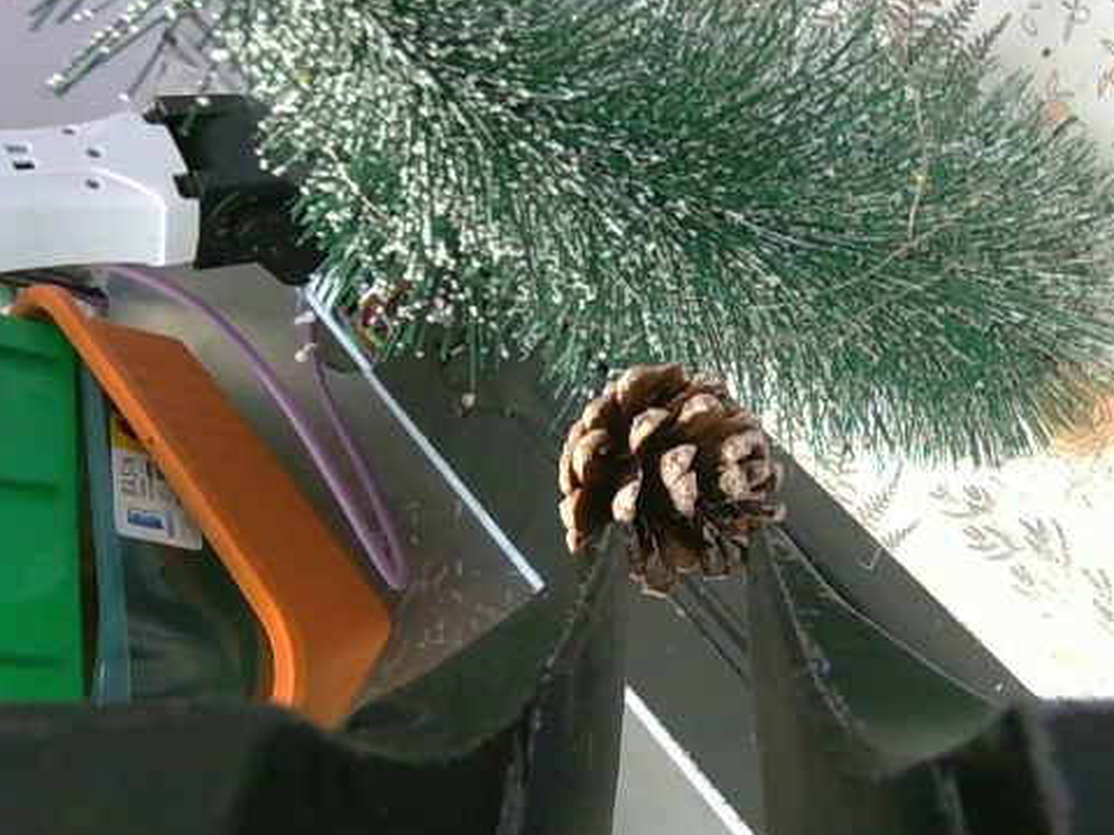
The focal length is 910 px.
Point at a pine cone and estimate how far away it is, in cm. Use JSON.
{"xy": [667, 458], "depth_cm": 14.4}
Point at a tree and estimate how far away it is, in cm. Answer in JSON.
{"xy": [620, 144], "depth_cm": 17.2}
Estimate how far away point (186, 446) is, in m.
0.56
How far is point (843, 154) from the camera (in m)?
0.21
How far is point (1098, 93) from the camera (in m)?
0.38
